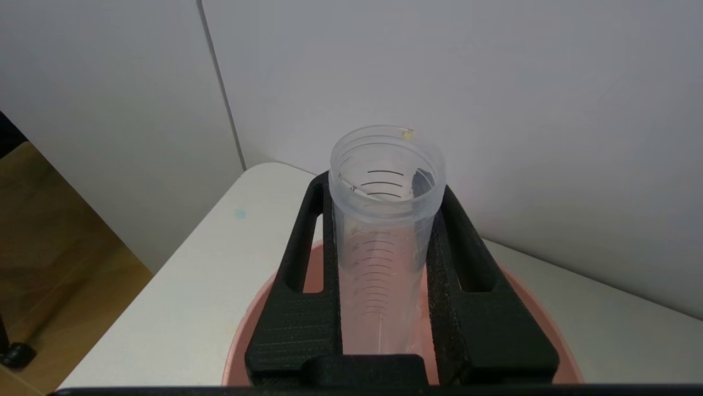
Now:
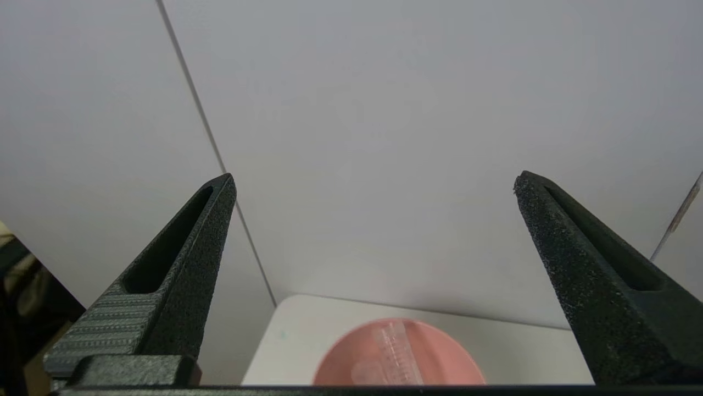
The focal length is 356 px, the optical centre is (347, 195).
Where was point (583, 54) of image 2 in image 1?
out of view
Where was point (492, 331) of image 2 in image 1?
[559, 285]
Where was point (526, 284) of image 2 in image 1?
[665, 229]
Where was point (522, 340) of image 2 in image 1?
[605, 310]
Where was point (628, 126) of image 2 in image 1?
out of view
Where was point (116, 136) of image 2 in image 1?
out of view
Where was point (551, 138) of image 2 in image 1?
out of view
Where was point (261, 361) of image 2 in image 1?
[200, 241]
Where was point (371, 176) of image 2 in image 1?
out of view
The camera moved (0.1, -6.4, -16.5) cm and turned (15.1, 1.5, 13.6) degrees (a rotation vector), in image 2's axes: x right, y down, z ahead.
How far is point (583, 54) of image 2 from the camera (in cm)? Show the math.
In image 1: out of view, so can't triangulate
Depth ≈ 22.4 cm
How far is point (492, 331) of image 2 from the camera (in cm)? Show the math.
In image 1: (559, 285)
Lens distortion: small
Without the rotation = (559, 285) rotated by (-15.1, -1.5, -13.6) degrees = (592, 333)
Disparity in x = 592 - 492 = 100 px
Pixels from centre = 592 - 347 = 245 px
Depth = (focal length × move right - pixels from centre × move ahead) / disparity = (356 × 0.1 - 245 × (-16.5)) / 100 = (35.6 - (-4042.5)) / 100 = 4078.1 / 100 = 40.8 cm
